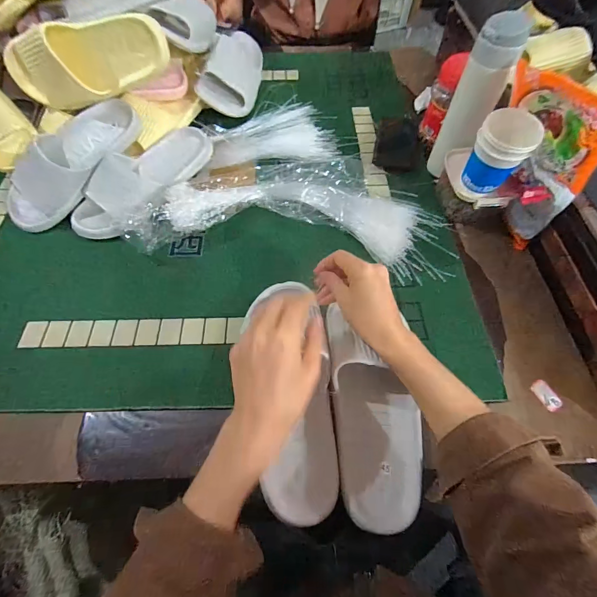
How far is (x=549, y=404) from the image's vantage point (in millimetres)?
408

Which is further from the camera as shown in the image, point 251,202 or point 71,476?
point 251,202

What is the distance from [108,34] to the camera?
1.648ft

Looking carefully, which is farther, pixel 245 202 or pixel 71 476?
pixel 245 202

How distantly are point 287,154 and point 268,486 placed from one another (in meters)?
0.556

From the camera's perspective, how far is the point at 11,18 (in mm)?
522

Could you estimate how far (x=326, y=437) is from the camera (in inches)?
14.41

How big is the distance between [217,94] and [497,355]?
2.231 feet

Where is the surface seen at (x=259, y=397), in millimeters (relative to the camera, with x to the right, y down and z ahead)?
(-32, 79, 262)

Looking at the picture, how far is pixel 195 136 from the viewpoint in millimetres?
591

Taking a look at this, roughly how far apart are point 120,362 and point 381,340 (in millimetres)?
336

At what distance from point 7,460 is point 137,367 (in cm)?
16.6

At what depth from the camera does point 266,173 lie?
545mm

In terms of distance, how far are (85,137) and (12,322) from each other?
32.7cm

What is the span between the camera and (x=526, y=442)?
27.1cm

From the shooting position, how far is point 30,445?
377mm

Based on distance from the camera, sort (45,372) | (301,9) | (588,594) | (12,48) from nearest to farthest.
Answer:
(588,594), (45,372), (12,48), (301,9)

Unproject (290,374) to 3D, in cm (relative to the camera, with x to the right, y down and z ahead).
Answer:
(-0.7, 6.3, 26.9)

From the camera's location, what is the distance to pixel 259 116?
674 millimetres

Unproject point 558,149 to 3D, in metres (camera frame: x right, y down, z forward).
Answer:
(0.345, -0.197, 0.446)

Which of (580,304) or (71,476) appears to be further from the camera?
(580,304)

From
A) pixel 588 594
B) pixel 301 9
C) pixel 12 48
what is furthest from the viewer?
pixel 301 9

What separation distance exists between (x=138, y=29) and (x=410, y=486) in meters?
0.712
